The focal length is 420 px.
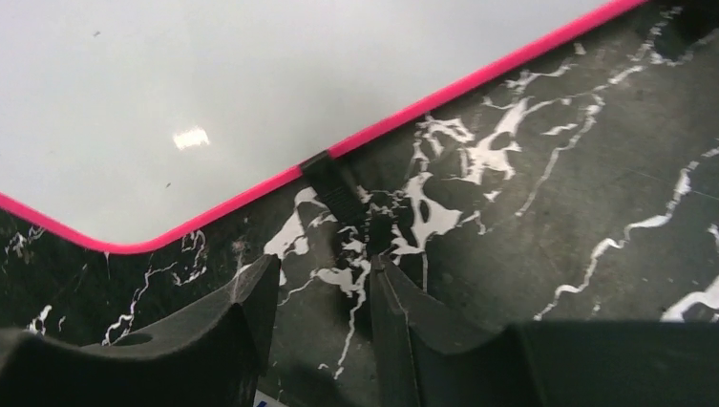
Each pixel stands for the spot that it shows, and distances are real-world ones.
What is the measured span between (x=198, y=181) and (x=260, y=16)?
71mm

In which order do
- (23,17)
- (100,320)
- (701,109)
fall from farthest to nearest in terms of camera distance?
(100,320)
(701,109)
(23,17)

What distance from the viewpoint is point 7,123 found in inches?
5.20

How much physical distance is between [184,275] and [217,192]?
0.213 feet

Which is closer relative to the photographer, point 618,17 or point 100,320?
point 618,17

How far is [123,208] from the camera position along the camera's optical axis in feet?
0.550

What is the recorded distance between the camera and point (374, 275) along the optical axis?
134mm

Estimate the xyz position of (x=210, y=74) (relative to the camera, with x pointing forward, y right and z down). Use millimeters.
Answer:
(133, -48, -42)

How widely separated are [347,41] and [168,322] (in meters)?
0.097

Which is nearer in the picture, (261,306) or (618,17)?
(261,306)

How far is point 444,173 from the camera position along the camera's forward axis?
18.0cm

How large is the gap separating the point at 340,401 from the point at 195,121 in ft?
0.460

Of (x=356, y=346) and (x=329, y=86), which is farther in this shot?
(x=356, y=346)

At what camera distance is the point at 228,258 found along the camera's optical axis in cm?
20.3

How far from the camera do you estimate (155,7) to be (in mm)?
116

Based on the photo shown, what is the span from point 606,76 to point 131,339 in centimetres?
18.3

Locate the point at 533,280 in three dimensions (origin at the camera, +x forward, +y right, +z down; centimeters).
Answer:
(17.3, 7.2, 3.2)

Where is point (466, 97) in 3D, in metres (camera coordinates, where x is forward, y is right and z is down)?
(0.178, 0.045, -0.044)

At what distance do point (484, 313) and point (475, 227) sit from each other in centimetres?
3.7

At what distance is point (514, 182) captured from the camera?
0.174m

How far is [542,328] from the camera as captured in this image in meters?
0.035

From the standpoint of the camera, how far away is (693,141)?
16.1 centimetres

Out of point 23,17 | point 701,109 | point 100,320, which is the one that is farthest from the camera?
point 100,320
